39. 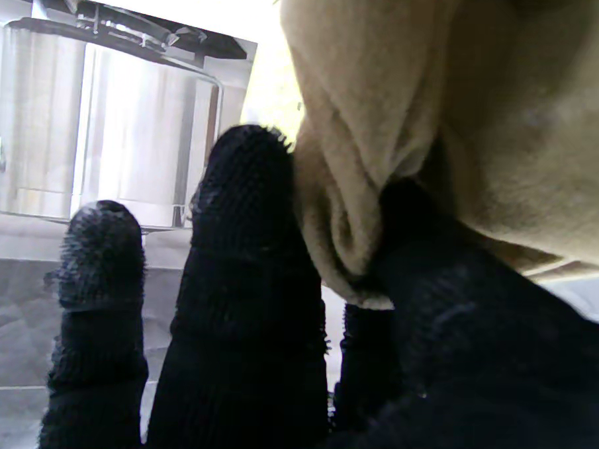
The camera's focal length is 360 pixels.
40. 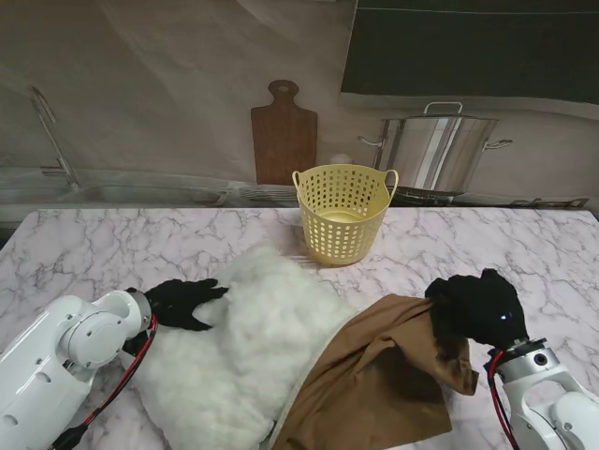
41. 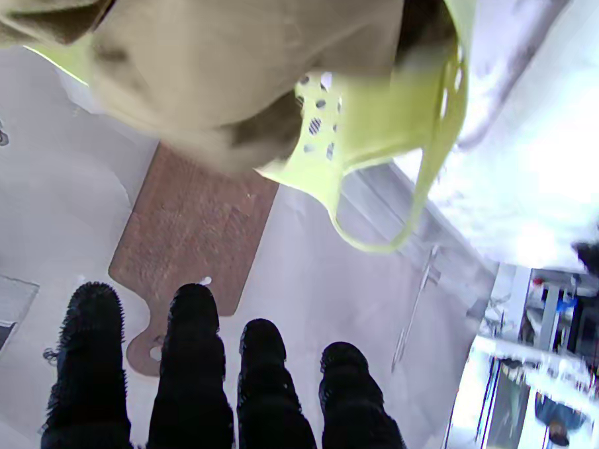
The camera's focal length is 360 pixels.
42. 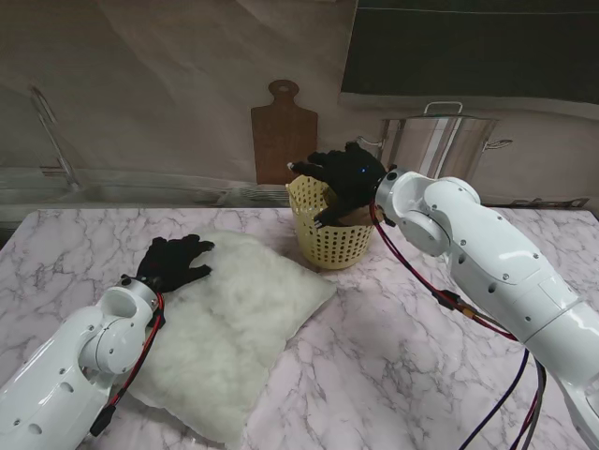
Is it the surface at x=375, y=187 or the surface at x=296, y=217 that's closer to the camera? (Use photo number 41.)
surface at x=296, y=217

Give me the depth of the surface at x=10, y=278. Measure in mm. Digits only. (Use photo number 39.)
431

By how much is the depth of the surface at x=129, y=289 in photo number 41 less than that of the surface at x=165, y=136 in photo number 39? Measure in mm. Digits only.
194

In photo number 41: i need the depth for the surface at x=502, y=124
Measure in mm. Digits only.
418

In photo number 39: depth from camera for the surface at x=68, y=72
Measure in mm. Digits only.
432

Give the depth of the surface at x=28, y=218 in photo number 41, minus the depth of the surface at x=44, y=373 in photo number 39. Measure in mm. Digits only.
-214

